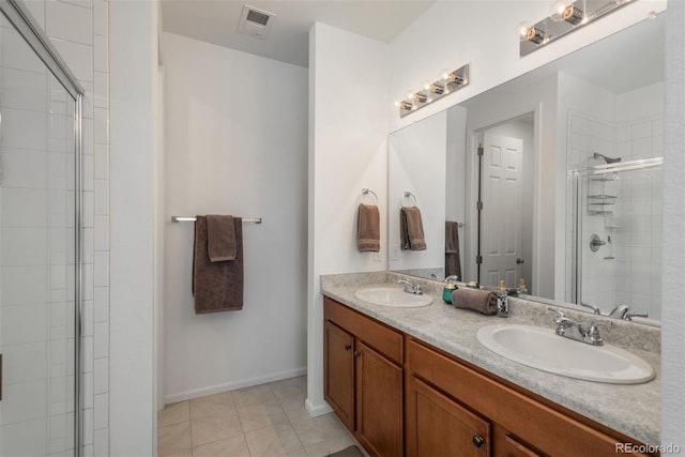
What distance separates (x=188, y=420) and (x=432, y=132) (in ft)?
8.01

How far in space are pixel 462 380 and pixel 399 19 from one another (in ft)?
7.15

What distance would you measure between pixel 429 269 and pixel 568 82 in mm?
1201

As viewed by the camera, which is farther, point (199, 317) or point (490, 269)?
point (199, 317)

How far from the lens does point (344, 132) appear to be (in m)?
2.21

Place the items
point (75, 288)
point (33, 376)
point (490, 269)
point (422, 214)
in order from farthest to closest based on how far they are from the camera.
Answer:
point (422, 214) → point (490, 269) → point (75, 288) → point (33, 376)

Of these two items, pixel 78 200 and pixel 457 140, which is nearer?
pixel 78 200

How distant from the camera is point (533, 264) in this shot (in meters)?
1.43

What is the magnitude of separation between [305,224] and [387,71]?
4.49ft

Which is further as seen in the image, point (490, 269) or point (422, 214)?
point (422, 214)

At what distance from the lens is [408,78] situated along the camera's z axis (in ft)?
7.25

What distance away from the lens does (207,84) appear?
2.38 meters

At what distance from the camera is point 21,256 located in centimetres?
103

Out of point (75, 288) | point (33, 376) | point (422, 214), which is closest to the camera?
point (33, 376)

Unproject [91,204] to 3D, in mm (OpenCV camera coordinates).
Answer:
(-1049, -98, 1325)

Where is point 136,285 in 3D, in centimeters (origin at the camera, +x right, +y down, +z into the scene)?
(-90, 25, 138)

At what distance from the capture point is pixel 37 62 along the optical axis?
3.47 ft

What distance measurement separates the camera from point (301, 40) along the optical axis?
7.62ft

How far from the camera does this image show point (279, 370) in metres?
2.62

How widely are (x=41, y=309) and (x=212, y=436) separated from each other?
127 cm

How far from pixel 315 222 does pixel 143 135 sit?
41.8 inches

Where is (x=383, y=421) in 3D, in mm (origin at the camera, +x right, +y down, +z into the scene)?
(193, 902, 1484)

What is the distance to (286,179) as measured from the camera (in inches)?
105
